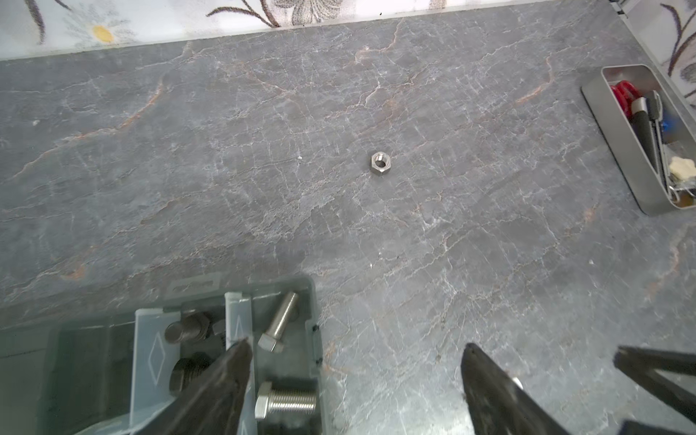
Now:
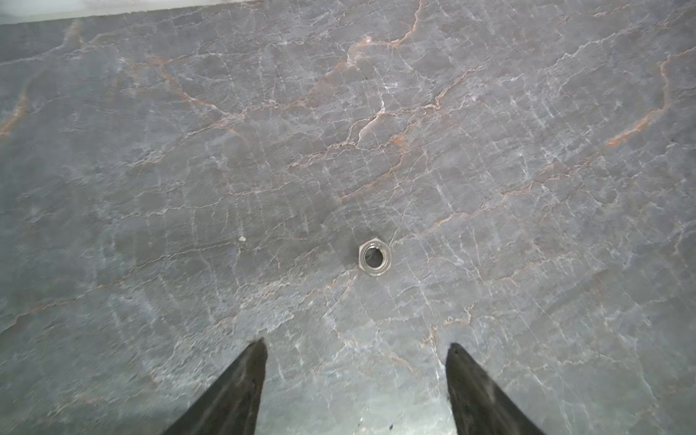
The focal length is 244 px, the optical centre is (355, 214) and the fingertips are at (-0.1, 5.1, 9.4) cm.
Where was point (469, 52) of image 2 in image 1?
[428, 54]
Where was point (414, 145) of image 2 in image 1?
[399, 104]
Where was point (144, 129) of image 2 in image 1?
[235, 100]
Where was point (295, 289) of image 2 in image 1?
[334, 184]
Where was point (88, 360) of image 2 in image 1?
[212, 225]
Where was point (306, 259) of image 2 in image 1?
[339, 167]
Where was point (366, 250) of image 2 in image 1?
[375, 158]
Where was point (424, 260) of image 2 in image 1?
[411, 167]
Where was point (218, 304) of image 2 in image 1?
[288, 193]
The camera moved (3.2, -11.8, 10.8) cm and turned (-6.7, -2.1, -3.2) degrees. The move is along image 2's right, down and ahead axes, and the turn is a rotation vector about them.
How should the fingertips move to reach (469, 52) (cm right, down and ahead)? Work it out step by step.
In image 1: (428, 54)
Lens distortion: small, but non-square pixels can throw off triangulation
Depth ≈ 22.2 cm
Right of the camera ≈ 10.3 cm
Down from the camera ≈ -13.8 cm
Offset = (right, down, depth) − fingertips = (10.3, -13.8, 22.2) − (-0.1, 5.1, 9.4) = (10.4, -18.9, 12.8) cm
Between the fingers? no
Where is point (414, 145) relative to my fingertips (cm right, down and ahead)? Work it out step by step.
In image 1: (399, 104)
Lens distortion: small, but non-square pixels can throw off triangulation
Depth ≈ 20.2 cm
Right of the camera ≈ 4.9 cm
Down from the camera ≈ -5.4 cm
Offset = (right, down, depth) − fingertips = (4.9, -5.4, 20.2) − (-0.1, 5.1, 9.4) = (5.0, -10.5, 10.8) cm
Between the fingers? no
